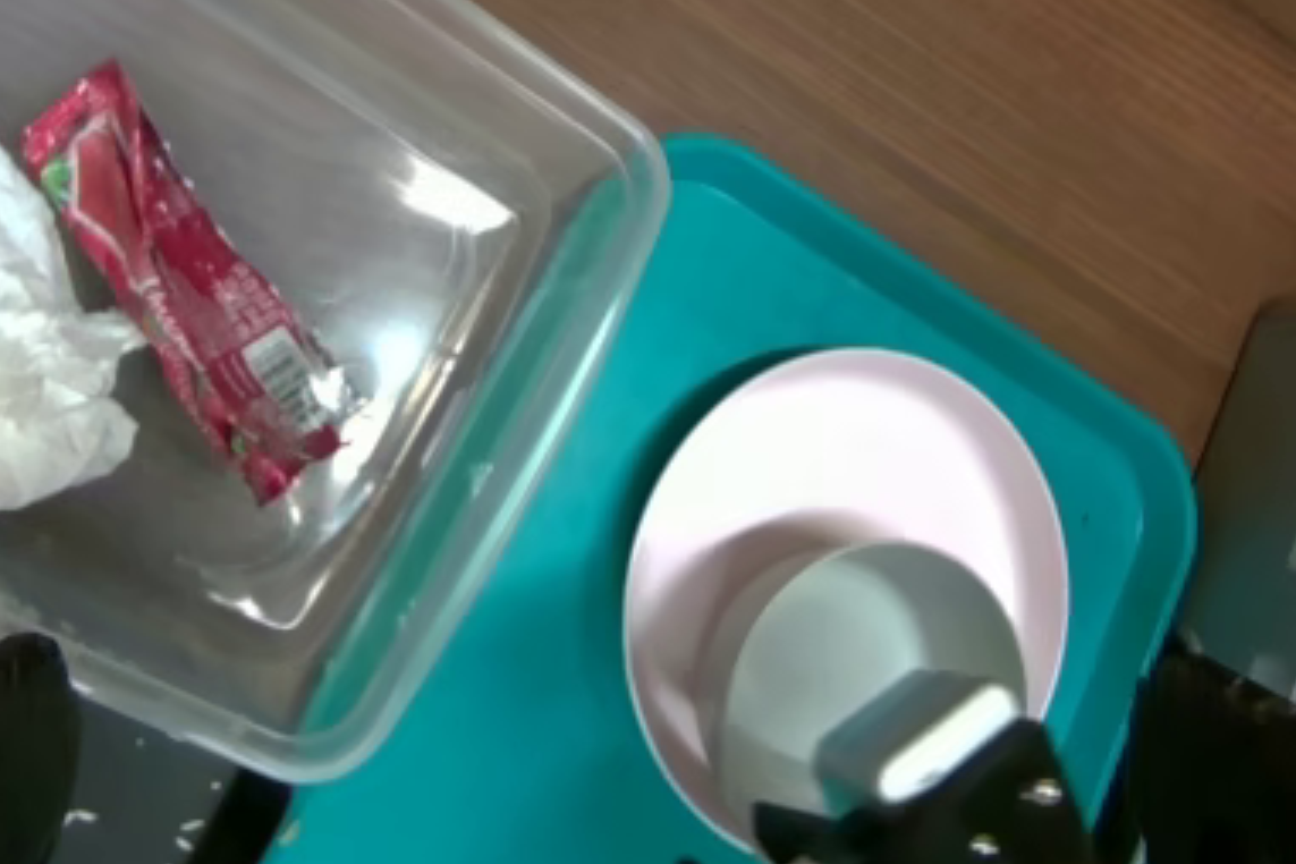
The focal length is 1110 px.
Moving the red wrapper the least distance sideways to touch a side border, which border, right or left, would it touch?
Left.

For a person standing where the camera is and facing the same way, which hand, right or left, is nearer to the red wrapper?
Left.

